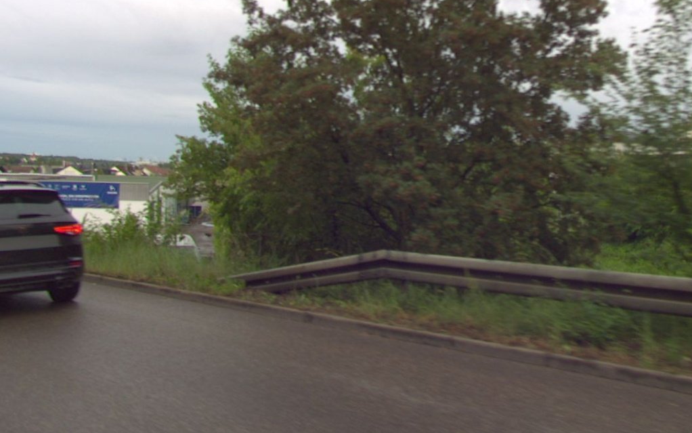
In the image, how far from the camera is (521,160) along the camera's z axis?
927 cm

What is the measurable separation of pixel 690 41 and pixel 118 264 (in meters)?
6.81

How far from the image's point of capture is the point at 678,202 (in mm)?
7085

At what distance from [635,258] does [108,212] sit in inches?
226

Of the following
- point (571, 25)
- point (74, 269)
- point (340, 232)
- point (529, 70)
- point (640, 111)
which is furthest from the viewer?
point (340, 232)

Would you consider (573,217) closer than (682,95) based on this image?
No

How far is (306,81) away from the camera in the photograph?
909cm

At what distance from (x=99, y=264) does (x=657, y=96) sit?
6.38 meters

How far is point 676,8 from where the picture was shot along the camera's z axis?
6.20 m

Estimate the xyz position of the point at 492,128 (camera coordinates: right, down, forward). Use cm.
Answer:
(207, -120, 933)

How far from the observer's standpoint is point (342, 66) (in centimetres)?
927

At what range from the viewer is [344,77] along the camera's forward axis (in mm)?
8999

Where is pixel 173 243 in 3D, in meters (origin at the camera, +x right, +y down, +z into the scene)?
(-2.95, 0.44, 12.00)

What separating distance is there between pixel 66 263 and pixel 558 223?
6707 mm

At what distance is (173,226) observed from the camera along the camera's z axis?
1368 centimetres

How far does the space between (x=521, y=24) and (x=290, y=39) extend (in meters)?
3.70

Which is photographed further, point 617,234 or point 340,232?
point 340,232

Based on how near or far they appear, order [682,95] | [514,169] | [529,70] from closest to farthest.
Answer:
[682,95], [529,70], [514,169]

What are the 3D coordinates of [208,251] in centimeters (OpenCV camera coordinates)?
(-221, 53, 1129)

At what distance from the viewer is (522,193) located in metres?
9.97

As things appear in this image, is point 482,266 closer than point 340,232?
Yes

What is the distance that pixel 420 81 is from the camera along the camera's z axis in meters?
11.0

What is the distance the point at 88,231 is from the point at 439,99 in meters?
6.14
